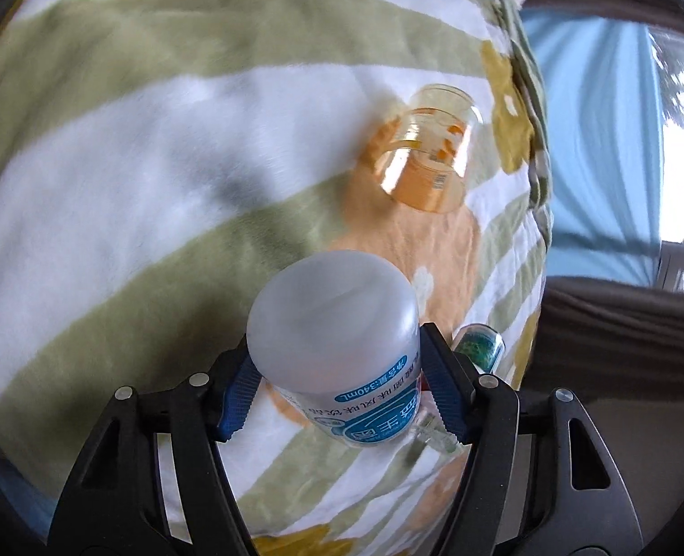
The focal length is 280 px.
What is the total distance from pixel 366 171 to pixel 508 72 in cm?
47.6

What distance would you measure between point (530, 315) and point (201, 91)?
2.107 ft

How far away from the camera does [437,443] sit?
27.7cm

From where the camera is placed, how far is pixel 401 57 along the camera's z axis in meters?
0.167

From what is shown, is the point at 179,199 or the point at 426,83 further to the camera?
the point at 426,83

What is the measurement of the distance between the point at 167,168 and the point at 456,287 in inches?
10.88

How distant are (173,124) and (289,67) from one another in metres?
0.068

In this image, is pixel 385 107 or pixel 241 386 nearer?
pixel 241 386

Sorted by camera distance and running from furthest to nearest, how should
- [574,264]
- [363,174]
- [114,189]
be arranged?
[574,264]
[363,174]
[114,189]

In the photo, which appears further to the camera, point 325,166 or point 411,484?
point 411,484

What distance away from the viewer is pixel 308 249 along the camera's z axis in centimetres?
13.7

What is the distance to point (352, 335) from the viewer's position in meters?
0.071

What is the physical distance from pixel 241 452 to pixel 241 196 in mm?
132

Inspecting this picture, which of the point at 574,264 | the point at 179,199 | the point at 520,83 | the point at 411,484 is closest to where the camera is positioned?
the point at 179,199

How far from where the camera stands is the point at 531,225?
19.46 inches

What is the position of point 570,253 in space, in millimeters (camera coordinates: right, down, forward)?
(969, -82, 883)

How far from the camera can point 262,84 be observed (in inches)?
4.00

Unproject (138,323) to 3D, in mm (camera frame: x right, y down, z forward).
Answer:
(-78, 19, 85)

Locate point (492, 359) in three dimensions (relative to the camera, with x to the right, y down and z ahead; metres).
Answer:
(0.148, 0.083, 0.238)

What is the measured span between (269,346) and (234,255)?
0.172 ft

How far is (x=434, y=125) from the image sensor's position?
14.0 centimetres

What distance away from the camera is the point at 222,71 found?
87 mm

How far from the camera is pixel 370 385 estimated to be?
7.1cm
